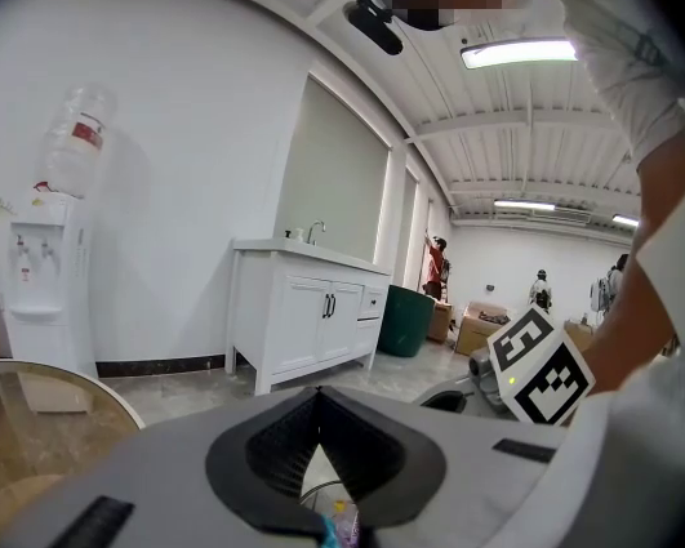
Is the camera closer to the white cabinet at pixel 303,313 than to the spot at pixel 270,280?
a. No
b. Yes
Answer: a. No
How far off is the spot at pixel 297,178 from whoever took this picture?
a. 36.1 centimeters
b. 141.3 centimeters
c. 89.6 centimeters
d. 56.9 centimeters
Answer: b. 141.3 centimeters
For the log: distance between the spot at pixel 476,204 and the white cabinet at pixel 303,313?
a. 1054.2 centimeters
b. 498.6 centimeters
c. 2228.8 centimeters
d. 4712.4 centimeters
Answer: b. 498.6 centimeters
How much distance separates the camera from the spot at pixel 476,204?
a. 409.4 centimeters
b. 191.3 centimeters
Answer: a. 409.4 centimeters
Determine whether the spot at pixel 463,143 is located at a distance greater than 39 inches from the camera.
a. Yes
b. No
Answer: a. Yes
